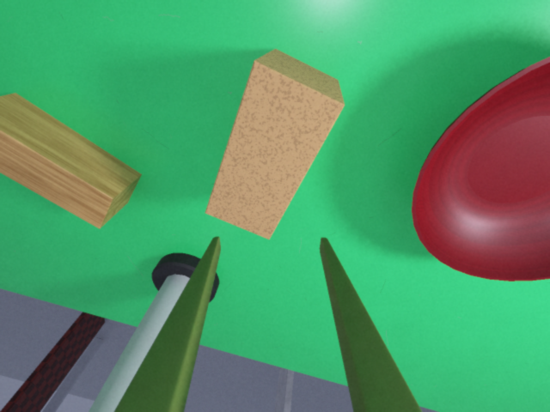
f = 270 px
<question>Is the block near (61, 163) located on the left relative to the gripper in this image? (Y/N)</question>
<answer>Y</answer>
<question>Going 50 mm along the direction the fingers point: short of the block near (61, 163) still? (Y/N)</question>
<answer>Y</answer>
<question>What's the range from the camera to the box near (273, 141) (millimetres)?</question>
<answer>164 mm</answer>
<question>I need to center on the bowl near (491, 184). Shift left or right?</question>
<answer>right</answer>
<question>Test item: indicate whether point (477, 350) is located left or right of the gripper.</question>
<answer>right</answer>
